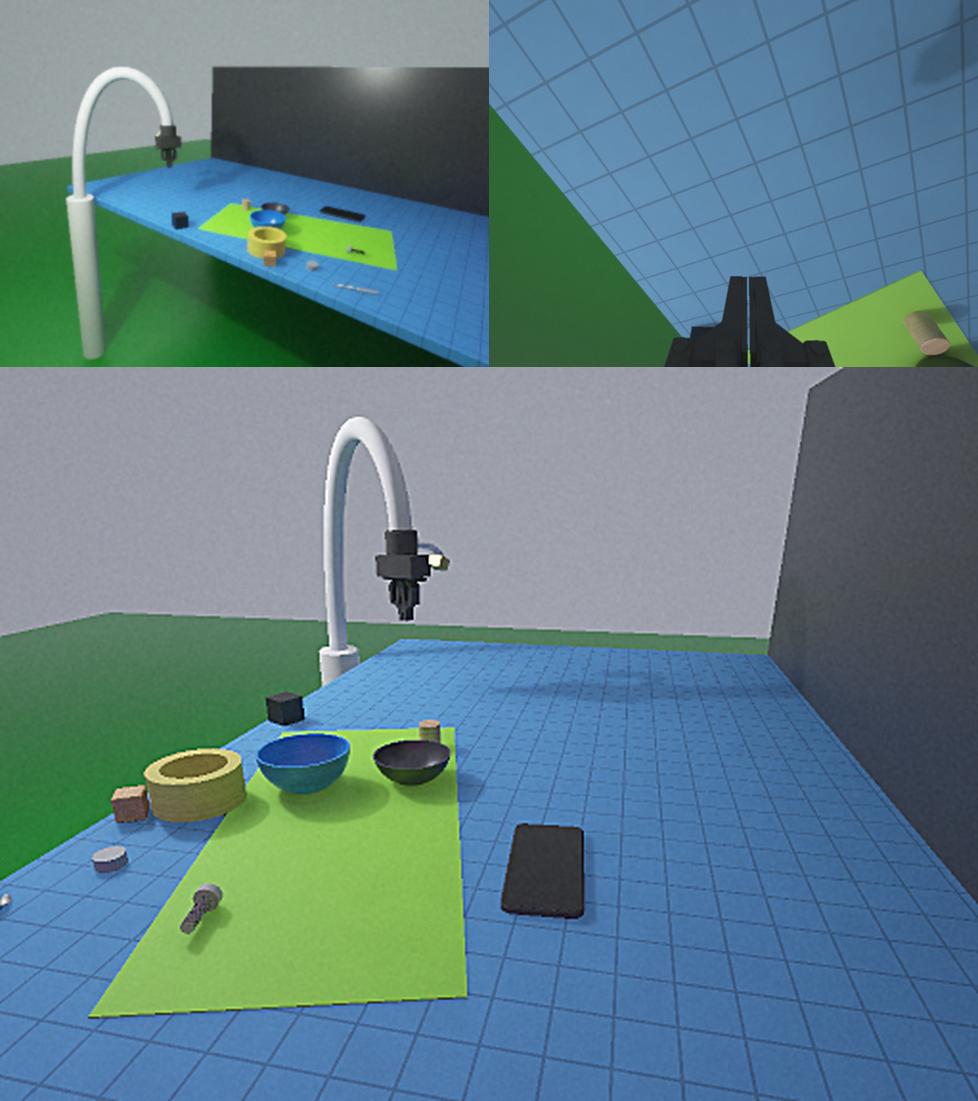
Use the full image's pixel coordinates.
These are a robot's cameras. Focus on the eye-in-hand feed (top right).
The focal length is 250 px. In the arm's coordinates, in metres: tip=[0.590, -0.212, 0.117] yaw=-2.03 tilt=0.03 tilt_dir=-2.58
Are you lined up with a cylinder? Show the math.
Cylinder: pixel (926, 332)
Spot straight below the gripper: (743, 173)
Error right in the picture ≈ 0.212 m
Error up in the picture ≈ -0.198 m
Picture right, in the arm's axes = (cos(yaw), sin(yaw)) = (cos(-2.03), sin(-2.03)) = (-0.443, -0.896)
Picture up, in the arm's axes = (-sin(yaw), cos(yaw)) = (0.896, -0.443)
Move = error right · picture right + error up · picture up = 0.212 · (-0.443, -0.896) + (-0.198) · (0.896, -0.443) = (-0.271, -0.102) m
Target = tip + move = (0.590, -0.212) + (-0.271, -0.102) = (0.319, -0.314) m
Length of the move = √((-0.271)² + (-0.102)²) = 0.290 m
Lined up (within 0.02 m)? 0.290 ≥ 0.02, so no
